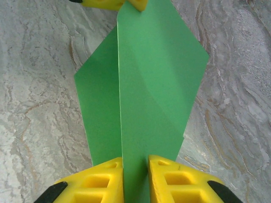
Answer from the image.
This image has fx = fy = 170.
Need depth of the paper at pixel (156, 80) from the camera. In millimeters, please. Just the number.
109
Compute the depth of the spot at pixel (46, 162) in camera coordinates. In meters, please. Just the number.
0.105
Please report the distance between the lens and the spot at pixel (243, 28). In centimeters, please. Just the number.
21.1
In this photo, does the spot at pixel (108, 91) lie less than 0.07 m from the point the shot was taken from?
Nope.
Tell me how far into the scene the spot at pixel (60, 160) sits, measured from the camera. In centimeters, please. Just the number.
10.7
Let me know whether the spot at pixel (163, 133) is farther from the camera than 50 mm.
Yep.
